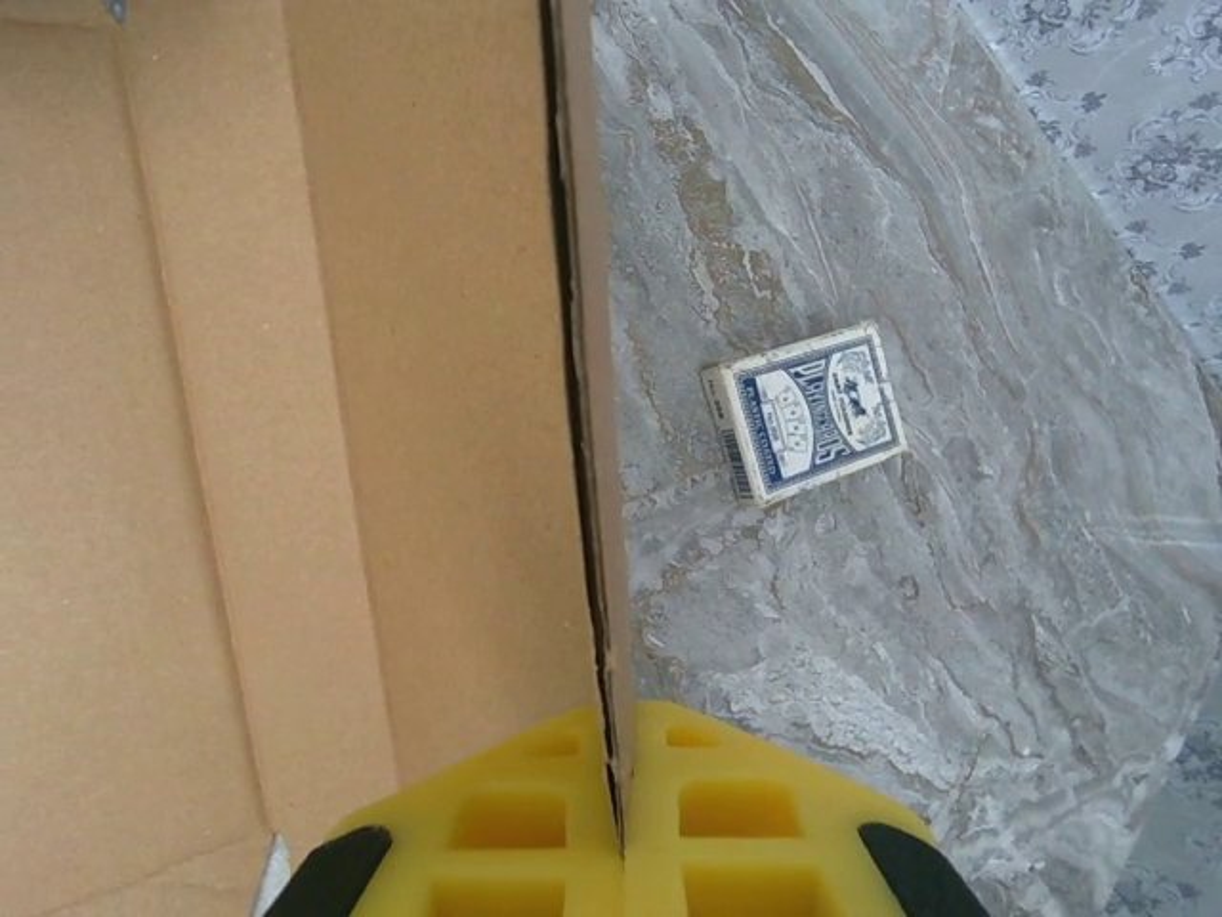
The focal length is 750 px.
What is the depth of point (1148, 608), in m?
0.452
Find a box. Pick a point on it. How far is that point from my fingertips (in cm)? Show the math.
Where the fingertips would meet: pixel (622, 741), depth ≈ 9.3 cm
Box: pixel (804, 411), depth ≈ 34.0 cm
Forward = object depth − fingertip depth = 34.0 − 9.3 = 24.7 cm
Right of the fingertips ≈ 8.6 cm
Down from the fingertips ≈ -5.7 cm
Distance = √(forward² + right² + down²) = √(24.7² + 8.6² + (-5.7)²) = 26.8 cm
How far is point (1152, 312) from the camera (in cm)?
46.6
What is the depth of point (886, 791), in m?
0.371
